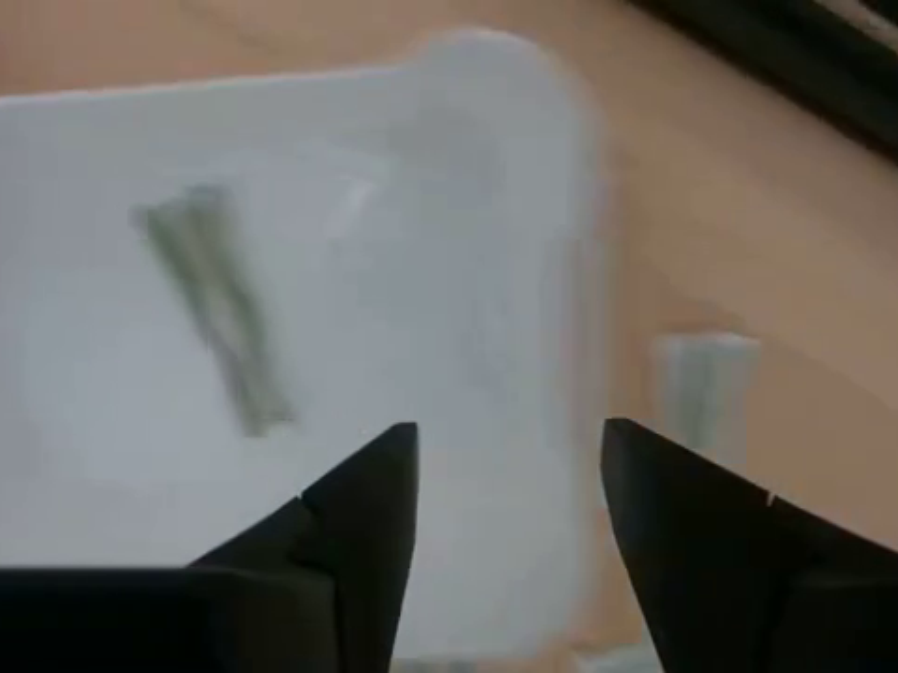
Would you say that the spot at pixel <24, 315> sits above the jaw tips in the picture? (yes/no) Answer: Yes.
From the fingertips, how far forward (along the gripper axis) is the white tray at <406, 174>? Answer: 99 mm forward.
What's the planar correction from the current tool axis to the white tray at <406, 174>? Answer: 24 mm left and 37 mm up.
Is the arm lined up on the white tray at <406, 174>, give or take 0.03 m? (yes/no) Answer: No
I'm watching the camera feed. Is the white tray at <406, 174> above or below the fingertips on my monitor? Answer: Above.
